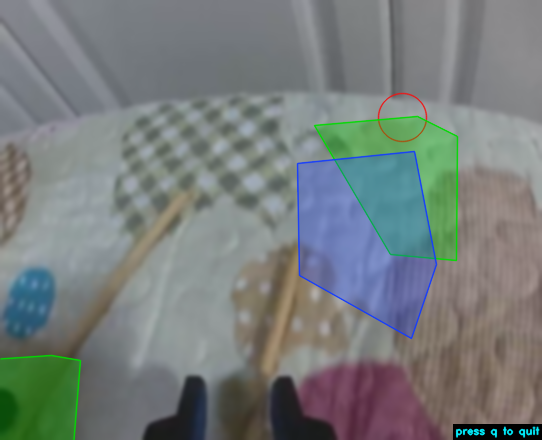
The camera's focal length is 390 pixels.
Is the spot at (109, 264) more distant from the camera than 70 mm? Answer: Yep
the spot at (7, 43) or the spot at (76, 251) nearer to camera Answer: The spot at (76, 251)
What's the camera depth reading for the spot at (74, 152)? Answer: Roughly 229 mm
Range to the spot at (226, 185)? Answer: Roughly 183 mm
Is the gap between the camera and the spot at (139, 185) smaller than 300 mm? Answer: Yep
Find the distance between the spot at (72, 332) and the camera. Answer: Roughly 158 mm
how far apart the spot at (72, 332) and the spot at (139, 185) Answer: Roughly 84 mm
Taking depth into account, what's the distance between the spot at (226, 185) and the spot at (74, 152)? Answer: Roughly 120 mm
